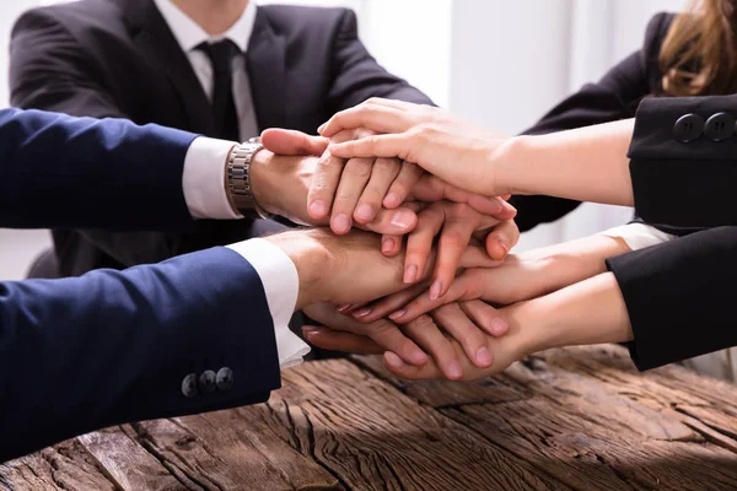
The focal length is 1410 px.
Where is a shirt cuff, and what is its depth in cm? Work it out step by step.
Position in the image: (276, 295)
Edge pixels: (261, 238), (297, 363)
Size in pixels = √((297 − 261)² + (363 − 238)²) = 130 px
True size ≈ 9.5 cm
Depth = focal length × true size ÷ size in pixels = 1410 × 9.5 ÷ 130 = 103.0 cm
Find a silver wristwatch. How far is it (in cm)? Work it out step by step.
Position in the image: (242, 178)
Edge pixels: (241, 144), (245, 215)
Size in pixels = √((245 − 241)² + (215 − 144)²) = 71 px
True size ≈ 6.7 cm
Depth = focal length × true size ÷ size in pixels = 1410 × 6.7 ÷ 71 = 133.1 cm
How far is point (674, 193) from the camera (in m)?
1.053
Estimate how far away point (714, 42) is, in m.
1.578
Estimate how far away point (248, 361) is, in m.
0.982
